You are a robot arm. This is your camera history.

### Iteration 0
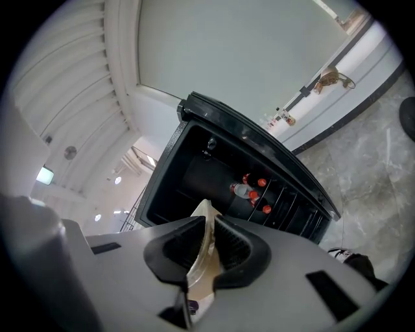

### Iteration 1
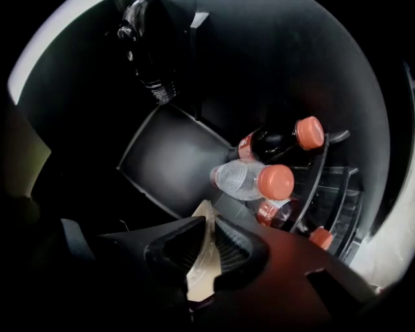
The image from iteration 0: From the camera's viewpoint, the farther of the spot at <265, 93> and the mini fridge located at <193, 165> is the spot at <265, 93>.
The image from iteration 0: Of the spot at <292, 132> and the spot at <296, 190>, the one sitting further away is the spot at <292, 132>.
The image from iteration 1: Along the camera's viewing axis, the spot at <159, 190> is 30.4cm out.
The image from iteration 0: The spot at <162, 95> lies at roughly 131.6cm from the camera.
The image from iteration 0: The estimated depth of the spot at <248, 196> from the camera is 44.3cm.
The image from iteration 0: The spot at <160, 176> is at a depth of 26.0cm.
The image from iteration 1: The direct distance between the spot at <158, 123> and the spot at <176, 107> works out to 8.4cm.
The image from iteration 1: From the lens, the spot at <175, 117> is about 30.3cm away.
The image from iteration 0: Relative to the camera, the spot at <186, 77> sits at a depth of 103.6cm.
